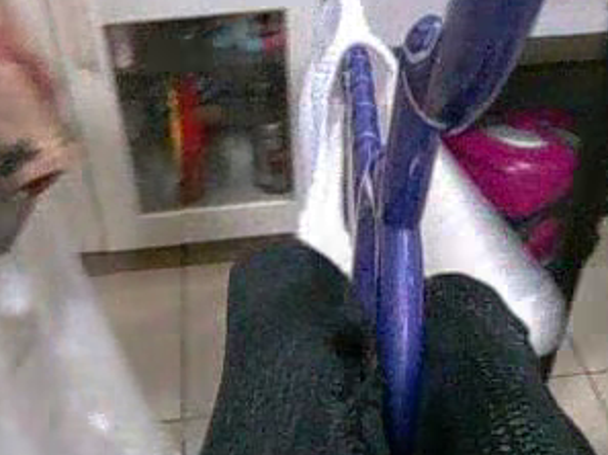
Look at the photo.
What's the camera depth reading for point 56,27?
99.7 cm.
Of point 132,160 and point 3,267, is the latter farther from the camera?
No.
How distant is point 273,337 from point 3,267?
50.1 cm.
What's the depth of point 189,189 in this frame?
119.3 cm.
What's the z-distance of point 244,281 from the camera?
8.5 cm.
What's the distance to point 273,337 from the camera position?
7.4 cm.
